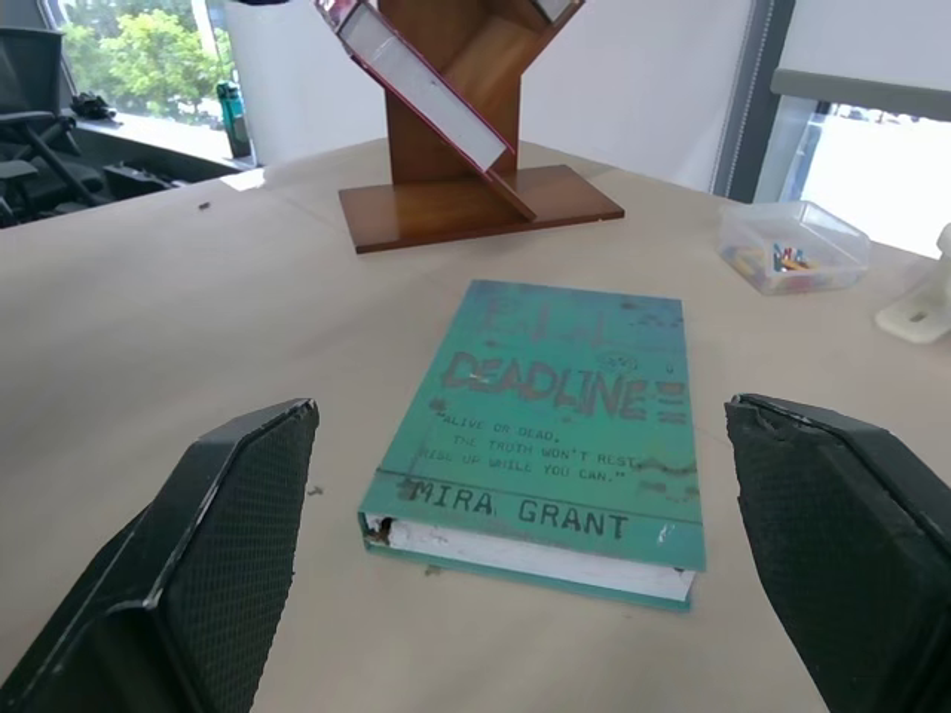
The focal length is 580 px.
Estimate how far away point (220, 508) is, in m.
0.066
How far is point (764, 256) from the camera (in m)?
0.479
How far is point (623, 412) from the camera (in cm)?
32.1
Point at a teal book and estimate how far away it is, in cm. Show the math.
Location: (540, 464)
Edge pixels: (409, 408), (696, 458)
Size in pixels = √((696 − 409)² + (458 − 408)²) = 291 px
Physical size ≈ 15.4 cm
Distance = focal length × physical size / size in pixels = 580 × 15.4 / 291 = 30.7 cm
